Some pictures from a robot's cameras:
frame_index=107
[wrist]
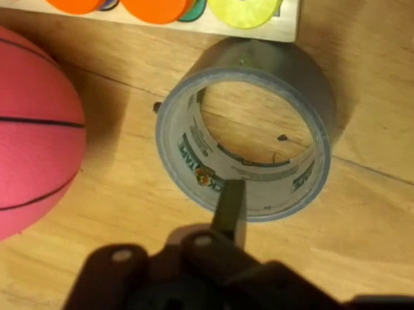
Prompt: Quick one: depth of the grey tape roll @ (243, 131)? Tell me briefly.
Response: About 279 mm.

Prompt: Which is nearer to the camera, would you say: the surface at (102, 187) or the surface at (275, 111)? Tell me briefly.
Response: Closer: the surface at (275, 111)

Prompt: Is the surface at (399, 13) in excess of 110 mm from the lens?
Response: Yes

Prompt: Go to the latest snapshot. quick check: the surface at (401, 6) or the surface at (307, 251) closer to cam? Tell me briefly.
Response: Closer: the surface at (401, 6)

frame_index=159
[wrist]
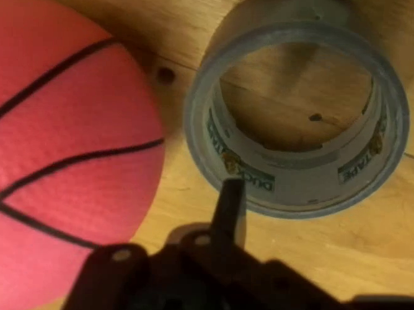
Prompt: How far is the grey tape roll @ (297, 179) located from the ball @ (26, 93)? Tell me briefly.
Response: Roughly 120 mm.

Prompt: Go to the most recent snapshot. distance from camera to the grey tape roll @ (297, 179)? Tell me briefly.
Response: Depth: 216 mm.

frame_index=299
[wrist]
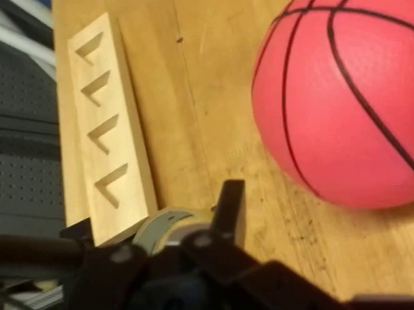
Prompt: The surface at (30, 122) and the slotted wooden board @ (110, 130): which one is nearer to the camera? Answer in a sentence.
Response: The slotted wooden board @ (110, 130) is nearer the lens.

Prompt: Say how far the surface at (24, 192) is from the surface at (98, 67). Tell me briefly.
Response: Around 772 mm, point to point.

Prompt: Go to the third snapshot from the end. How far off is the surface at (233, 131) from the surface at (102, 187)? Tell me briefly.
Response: About 113 mm, straight-line.

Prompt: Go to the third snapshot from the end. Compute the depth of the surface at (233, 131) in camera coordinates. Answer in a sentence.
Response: It's 281 mm away.

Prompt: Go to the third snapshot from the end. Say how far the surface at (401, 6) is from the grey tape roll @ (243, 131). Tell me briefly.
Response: About 116 mm apart.

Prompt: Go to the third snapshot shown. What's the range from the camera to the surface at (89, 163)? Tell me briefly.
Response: Roughly 397 mm from the viewpoint.

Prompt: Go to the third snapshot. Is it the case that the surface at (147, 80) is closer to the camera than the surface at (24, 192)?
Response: Yes

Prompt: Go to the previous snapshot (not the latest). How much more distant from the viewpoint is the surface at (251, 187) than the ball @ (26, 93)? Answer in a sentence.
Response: It's 47 mm deeper.

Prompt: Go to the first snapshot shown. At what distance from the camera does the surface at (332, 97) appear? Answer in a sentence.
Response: It's roughly 242 mm from the lens.

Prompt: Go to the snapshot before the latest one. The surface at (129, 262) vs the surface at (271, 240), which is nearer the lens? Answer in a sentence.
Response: The surface at (129, 262) is closer to the camera.

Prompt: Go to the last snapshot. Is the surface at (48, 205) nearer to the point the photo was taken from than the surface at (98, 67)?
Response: No

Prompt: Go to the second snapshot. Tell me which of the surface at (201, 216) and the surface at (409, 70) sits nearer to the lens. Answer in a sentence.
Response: Pretty sure it's the surface at (409, 70).

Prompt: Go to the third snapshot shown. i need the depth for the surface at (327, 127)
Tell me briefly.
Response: Roughly 190 mm from the viewpoint.

